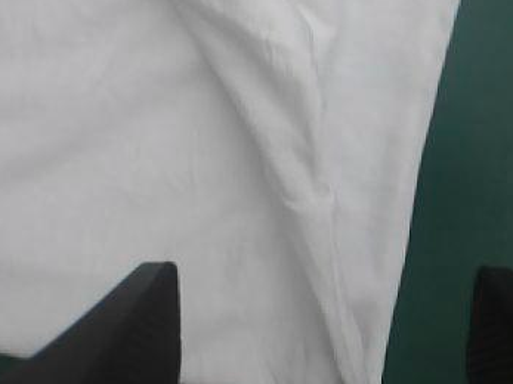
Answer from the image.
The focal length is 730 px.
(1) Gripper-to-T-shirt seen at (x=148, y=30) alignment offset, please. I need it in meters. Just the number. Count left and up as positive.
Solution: [0.069, 0.005]
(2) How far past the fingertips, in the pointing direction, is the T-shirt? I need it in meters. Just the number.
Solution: 0.184
